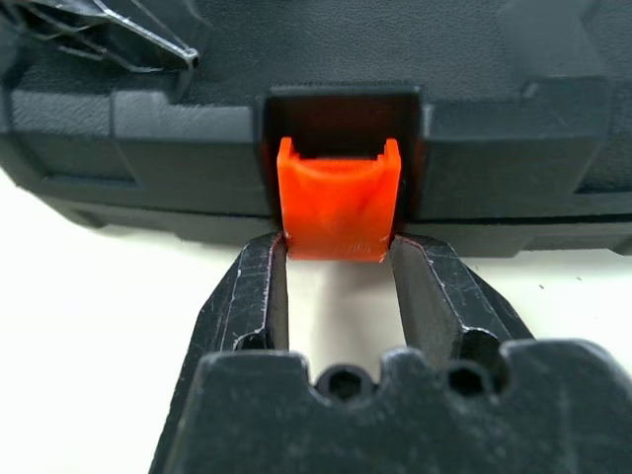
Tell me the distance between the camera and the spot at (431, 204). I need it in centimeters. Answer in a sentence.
The z-distance from the camera to the spot at (431, 204) is 8.9 centimetres.
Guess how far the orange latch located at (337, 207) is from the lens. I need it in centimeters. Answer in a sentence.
Seen from the camera, the orange latch located at (337, 207) lies at a depth of 9.0 centimetres.
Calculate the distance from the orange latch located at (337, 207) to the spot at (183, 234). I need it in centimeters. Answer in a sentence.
In the real scene, the orange latch located at (337, 207) and the spot at (183, 234) are separated by 5.9 centimetres, point to point.
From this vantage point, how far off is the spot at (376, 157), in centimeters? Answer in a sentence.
In camera coordinates, the spot at (376, 157) has a depth of 9.0 centimetres.
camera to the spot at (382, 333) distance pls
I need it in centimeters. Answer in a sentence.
The spot at (382, 333) appears at a camera distance of 11.4 centimetres.
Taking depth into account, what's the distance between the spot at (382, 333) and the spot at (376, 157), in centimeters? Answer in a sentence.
The spot at (376, 157) lies at a distance from the spot at (382, 333) of about 5.3 centimetres.
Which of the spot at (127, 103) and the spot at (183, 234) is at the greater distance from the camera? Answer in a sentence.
In this photo, of the spot at (127, 103) and the spot at (183, 234), the more distant one is the spot at (183, 234).
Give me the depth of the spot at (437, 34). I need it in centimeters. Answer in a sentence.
From the lens, the spot at (437, 34) is about 9.0 centimetres away.
